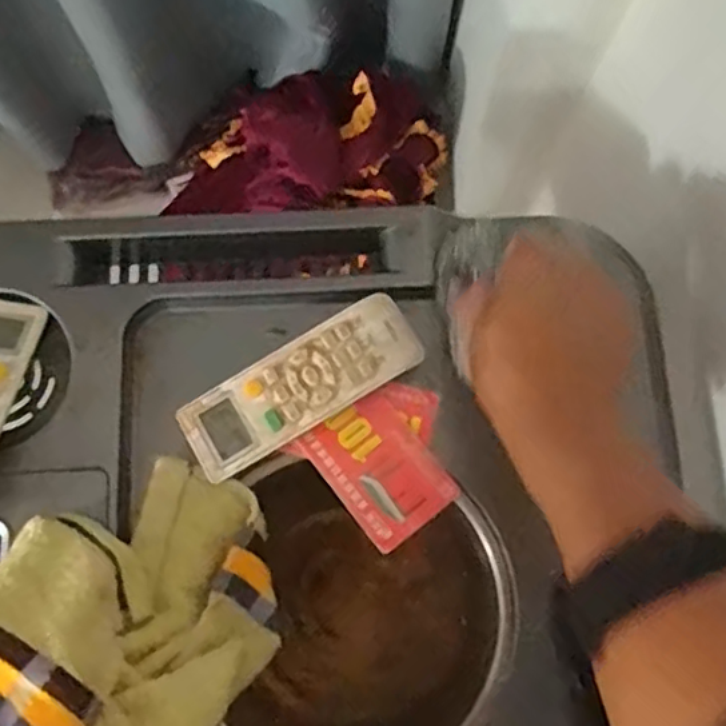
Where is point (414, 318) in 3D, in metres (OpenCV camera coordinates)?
(0.030, -0.026, 0.444)

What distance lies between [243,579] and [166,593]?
0.133 ft

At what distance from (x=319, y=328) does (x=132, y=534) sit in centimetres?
14.8

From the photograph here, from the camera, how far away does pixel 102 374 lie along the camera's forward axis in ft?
1.42

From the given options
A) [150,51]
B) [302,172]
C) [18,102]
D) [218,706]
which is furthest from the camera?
[18,102]

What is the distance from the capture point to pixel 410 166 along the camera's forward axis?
84.4 cm

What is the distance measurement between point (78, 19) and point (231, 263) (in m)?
0.50

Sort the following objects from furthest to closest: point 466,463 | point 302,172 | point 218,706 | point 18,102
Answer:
1. point 18,102
2. point 302,172
3. point 466,463
4. point 218,706

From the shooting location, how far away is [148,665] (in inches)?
15.04

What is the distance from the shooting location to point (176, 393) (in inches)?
17.05

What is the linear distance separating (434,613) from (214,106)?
0.70m

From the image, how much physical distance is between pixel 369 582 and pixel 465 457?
0.12m

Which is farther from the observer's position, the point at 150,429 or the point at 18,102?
the point at 18,102

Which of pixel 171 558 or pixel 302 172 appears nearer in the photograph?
pixel 171 558

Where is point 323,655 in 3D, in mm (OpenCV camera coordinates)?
(-25, 184, 482)

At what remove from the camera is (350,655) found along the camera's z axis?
48.3cm

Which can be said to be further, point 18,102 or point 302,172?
point 18,102

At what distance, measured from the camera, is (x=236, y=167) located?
0.91m

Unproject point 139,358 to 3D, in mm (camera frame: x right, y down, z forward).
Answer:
(-127, -3, 436)

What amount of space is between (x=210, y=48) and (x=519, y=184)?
0.41 metres

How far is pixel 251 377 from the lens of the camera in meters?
0.42

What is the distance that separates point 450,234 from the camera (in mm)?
435

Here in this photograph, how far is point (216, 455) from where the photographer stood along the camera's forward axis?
1.351 feet
